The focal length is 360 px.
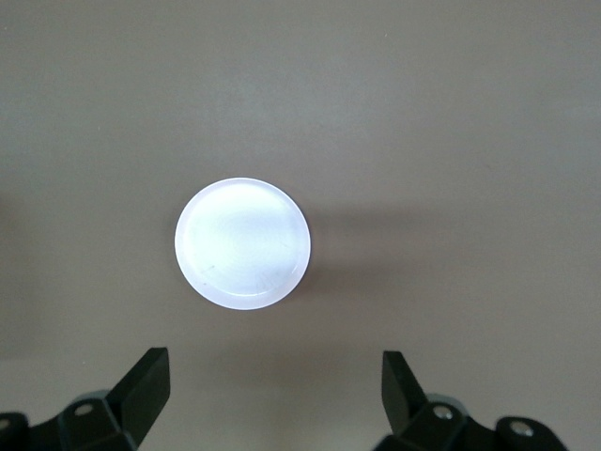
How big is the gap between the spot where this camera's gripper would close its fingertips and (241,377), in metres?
0.431

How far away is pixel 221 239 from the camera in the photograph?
20.09 inches

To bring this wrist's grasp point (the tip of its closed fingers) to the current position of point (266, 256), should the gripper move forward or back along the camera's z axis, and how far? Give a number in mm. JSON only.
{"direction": "forward", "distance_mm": 350}

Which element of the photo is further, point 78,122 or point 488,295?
point 488,295

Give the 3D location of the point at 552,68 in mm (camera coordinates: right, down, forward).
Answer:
(326, -208, 470)

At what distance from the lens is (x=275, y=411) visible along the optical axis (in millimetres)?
561

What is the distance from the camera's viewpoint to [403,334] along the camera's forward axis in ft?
1.765

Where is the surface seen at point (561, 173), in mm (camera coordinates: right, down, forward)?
(354, -74, 495)

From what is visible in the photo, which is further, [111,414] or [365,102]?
[365,102]

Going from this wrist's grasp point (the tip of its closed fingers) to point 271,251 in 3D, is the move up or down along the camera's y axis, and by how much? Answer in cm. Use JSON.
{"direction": "up", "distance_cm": 2.6}

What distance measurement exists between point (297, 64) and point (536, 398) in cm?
60.6

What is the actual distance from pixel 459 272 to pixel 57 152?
1.919ft

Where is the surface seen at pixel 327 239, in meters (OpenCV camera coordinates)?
(0.034, 0.017, 0.513)

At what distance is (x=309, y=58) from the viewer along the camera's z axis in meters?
0.469

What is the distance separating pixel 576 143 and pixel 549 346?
0.973ft

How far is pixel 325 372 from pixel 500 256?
0.308 meters

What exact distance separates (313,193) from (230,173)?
116 mm

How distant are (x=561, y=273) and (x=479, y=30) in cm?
35.7

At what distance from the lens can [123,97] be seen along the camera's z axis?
1.570 feet

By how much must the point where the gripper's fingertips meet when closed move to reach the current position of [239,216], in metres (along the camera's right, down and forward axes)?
(-0.077, -0.074, 0.340)

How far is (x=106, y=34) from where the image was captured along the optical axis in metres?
0.465

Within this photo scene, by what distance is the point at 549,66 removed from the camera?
1.541 ft

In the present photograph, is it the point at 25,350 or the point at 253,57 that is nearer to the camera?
the point at 253,57

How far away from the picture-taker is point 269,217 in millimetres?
504

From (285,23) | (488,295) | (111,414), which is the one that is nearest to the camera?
(111,414)

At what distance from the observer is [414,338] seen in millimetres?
539

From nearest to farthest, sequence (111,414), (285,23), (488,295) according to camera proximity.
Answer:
(111,414)
(285,23)
(488,295)
